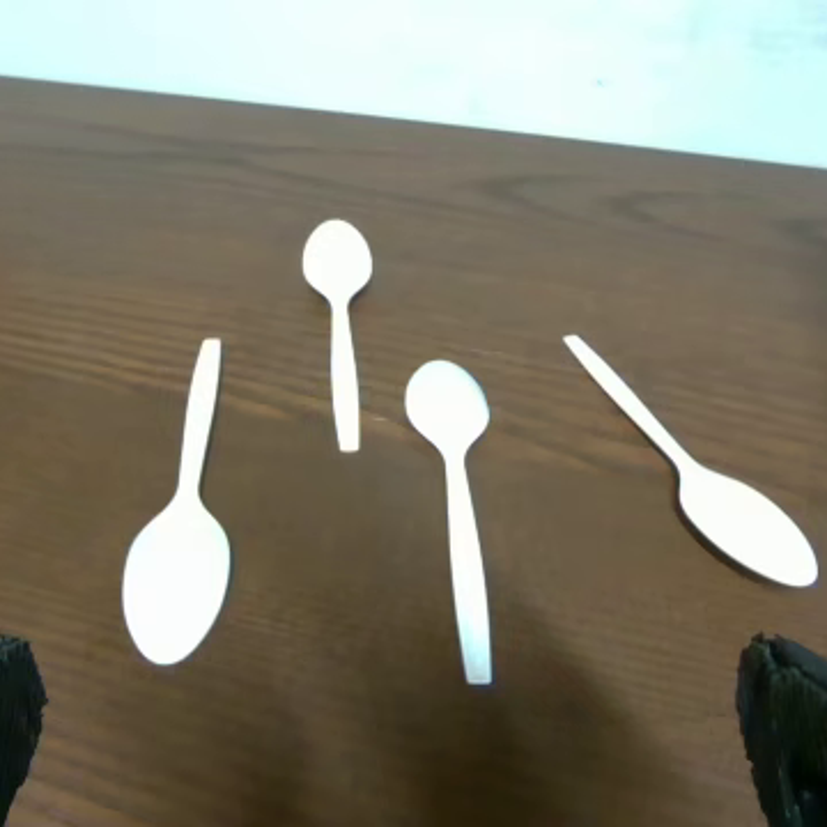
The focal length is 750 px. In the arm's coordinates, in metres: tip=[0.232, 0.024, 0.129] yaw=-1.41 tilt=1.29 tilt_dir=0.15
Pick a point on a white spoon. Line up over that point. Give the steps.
White spoon: at (446, 403)
Where the gripper would land: below the picture
Offset right in the picture ≈ 0.035 m
Offset up in the picture ≈ 0.209 m
Picture right, in the arm's axes = (cos(yaw), sin(yaw)) = (cos(-1.41), sin(-1.41)) = (0.160, -0.987)
Picture up, in the arm's axes = (-sin(yaw), cos(yaw)) = (0.987, 0.160)
Move = offset right × picture right + offset up × picture up = 0.035 × (0.160, -0.987) + 0.209 × (0.987, 0.160) = (0.212, -0.001) m
Target = tip + move = (0.232, 0.024) + (0.212, -0.001) = (0.444, 0.023) m
Distance to move = √(0.212² + (-0.001)²) = 0.212 m
Lined up to begin with (within 0.02 m)? 0.212 ≥ 0.02, so no
